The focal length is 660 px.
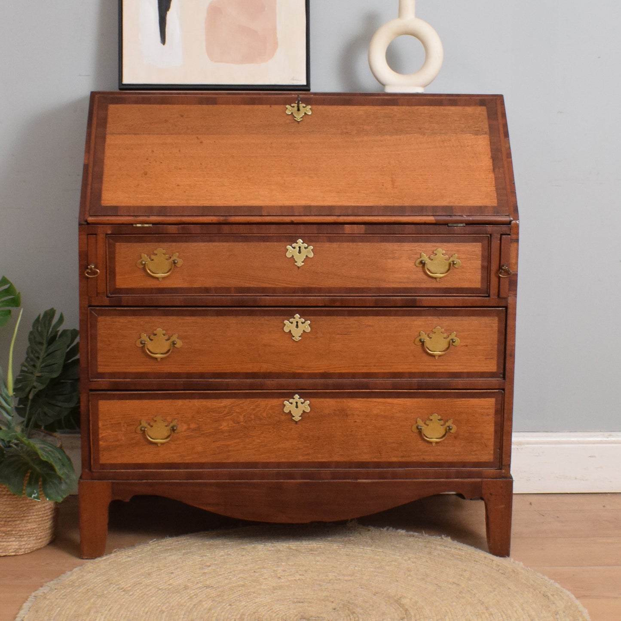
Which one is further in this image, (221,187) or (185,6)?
(185,6)

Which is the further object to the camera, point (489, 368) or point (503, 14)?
point (503, 14)

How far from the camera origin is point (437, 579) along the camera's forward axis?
174 cm

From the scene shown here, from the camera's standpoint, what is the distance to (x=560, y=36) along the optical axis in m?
2.27

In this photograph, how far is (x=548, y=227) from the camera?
234 centimetres

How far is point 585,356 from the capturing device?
2.39 metres

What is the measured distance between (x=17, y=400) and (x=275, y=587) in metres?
1.19

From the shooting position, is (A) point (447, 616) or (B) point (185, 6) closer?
(A) point (447, 616)

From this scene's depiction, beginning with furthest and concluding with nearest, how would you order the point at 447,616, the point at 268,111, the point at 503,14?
the point at 503,14 → the point at 268,111 → the point at 447,616

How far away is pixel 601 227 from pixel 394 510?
1241mm

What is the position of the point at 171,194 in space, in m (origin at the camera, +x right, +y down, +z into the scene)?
(-0.38, -0.31, 1.77)

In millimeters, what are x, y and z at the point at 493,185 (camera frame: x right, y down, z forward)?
(504, -344, 1804)

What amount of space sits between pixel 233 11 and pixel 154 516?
5.54 feet

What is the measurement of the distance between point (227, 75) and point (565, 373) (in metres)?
1.59

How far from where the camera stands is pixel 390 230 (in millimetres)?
1758

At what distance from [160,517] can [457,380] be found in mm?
1080

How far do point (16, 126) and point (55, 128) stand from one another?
0.43ft

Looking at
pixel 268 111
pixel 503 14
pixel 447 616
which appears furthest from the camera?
pixel 503 14

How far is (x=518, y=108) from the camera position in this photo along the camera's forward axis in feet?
7.53

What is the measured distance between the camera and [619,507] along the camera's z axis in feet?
7.38

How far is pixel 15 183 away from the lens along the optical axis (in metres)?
2.27

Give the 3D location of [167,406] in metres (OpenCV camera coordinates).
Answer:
(-0.39, 0.27, 1.81)

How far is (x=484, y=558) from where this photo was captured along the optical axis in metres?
1.86
